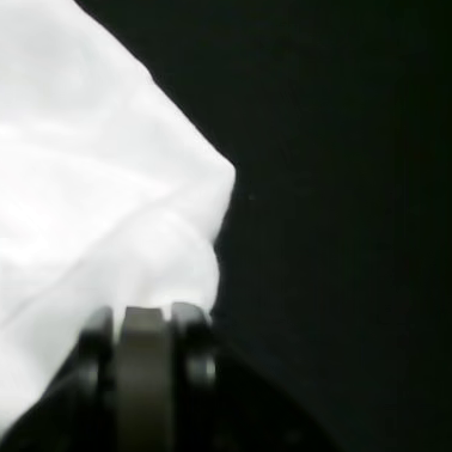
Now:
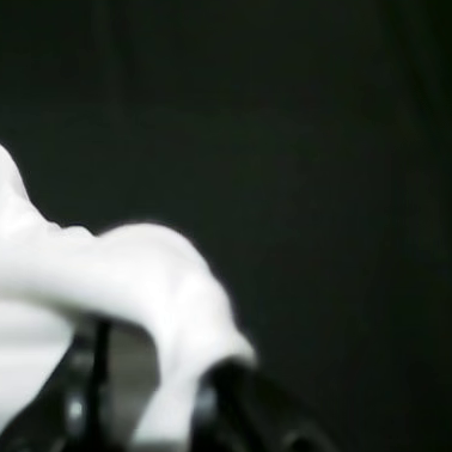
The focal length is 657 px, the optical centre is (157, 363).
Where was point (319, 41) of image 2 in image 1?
out of view
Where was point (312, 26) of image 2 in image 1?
out of view
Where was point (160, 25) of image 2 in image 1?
out of view
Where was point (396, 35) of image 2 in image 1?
out of view
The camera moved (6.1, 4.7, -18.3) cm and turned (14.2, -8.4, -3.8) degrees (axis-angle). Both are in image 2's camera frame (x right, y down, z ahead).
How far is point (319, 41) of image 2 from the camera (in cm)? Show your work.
Same point in image 1: out of view, so can't triangulate
Depth ≈ 54.3 cm
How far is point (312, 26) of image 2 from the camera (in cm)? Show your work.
Same point in image 1: out of view, so can't triangulate
Depth ≈ 54.7 cm
